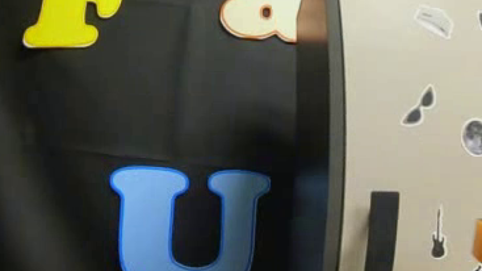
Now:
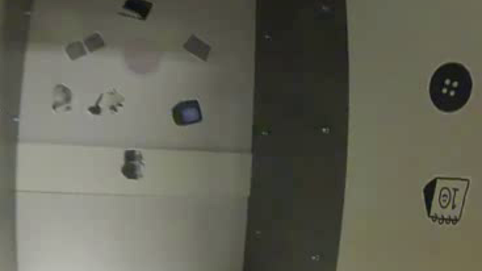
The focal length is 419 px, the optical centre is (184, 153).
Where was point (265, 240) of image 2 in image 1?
out of view
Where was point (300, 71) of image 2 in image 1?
out of view
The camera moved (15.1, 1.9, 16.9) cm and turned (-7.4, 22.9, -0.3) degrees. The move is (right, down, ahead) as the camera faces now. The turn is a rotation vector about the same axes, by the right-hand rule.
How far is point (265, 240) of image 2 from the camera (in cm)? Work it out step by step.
In image 1: out of view, so can't triangulate
Depth ≈ 58.2 cm
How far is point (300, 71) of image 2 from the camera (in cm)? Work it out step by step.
In image 1: out of view, so can't triangulate
Depth ≈ 51.6 cm
